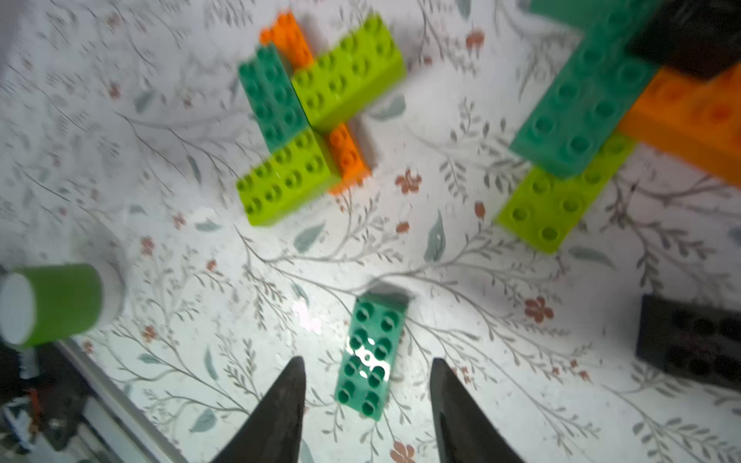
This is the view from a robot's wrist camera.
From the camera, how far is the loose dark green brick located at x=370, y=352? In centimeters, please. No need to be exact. About 16 centimeters from the camera.
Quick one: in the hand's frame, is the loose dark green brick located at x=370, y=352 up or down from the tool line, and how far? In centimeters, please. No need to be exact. The gripper should go 5 centimeters down.
